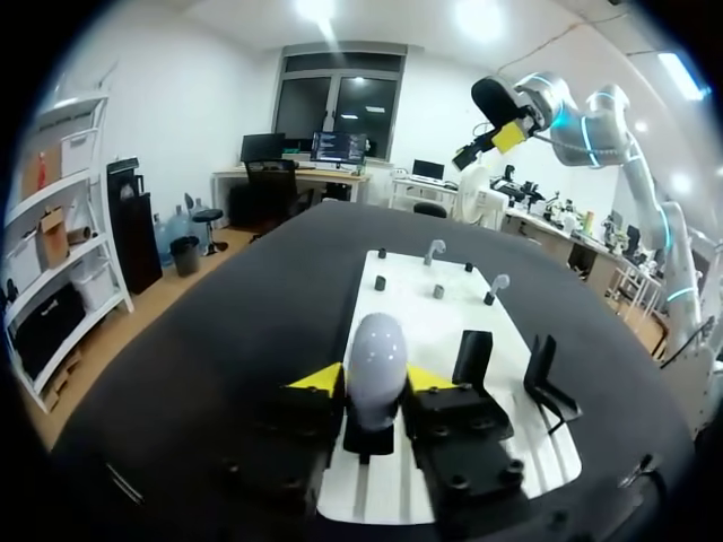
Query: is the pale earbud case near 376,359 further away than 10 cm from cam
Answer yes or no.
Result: no
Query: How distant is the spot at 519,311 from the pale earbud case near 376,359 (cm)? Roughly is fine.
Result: 24 cm
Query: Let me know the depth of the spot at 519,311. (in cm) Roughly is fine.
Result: 24 cm
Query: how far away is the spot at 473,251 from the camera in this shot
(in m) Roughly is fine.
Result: 0.42 m
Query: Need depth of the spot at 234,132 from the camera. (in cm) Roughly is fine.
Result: 208 cm
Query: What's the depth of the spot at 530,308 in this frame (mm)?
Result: 251 mm
